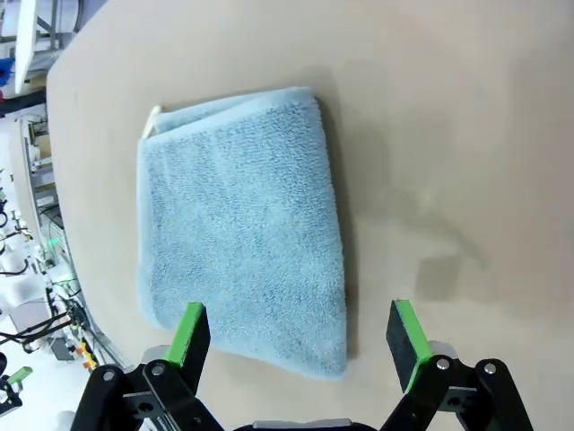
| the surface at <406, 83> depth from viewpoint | 134 millimeters |
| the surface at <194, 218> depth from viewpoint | 234 millimeters |
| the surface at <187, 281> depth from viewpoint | 259 millimeters |
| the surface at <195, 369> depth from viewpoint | 116 millimeters |
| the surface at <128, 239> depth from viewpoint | 368 millimeters |
